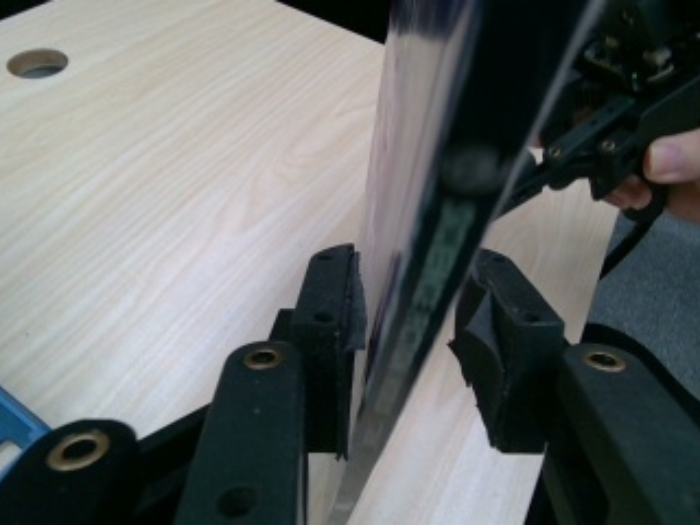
How far is the spot at pixel (x=9, y=182) from where the picture was taken? In cm, please.
Answer:
about 35.5 centimeters
Say which is nearer to the lens: the spot at pixel (x=250, y=88) or the spot at pixel (x=156, y=331).
Answer:
the spot at pixel (x=156, y=331)
Depth-wise, the spot at pixel (x=644, y=337) or the spot at pixel (x=567, y=270): which comes first?
Answer:
the spot at pixel (x=567, y=270)
Of the two, the spot at pixel (x=145, y=276) and the spot at pixel (x=243, y=379), which is closest to the camera?
Answer:
the spot at pixel (x=243, y=379)
